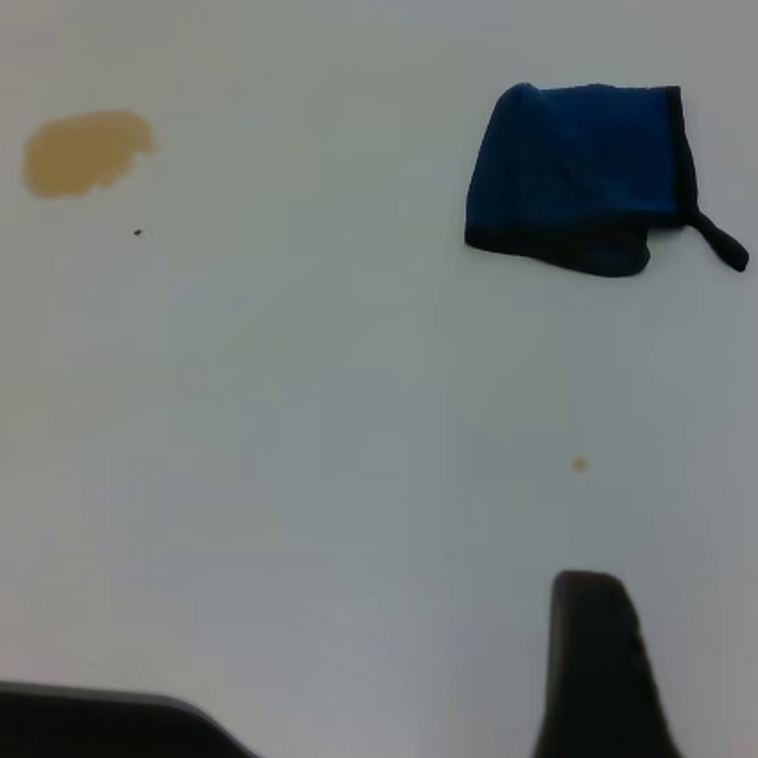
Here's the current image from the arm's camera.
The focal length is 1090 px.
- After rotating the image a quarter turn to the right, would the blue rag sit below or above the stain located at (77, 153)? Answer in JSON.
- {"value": "below"}
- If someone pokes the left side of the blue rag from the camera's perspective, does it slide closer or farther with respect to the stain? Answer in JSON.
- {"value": "farther"}
